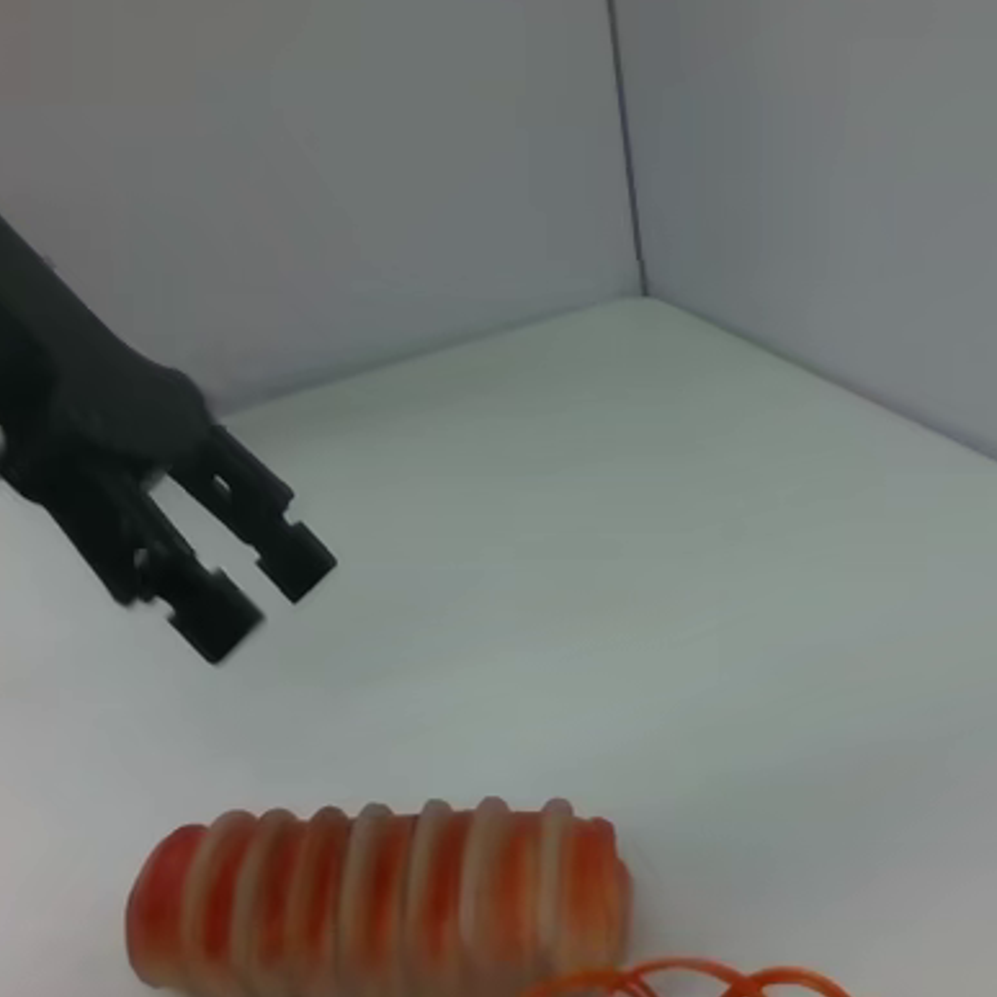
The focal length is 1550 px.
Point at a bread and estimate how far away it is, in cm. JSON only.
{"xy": [374, 895], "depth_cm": 43.2}
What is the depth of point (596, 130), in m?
0.889
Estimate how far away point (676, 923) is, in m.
0.454
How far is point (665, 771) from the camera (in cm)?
51.9
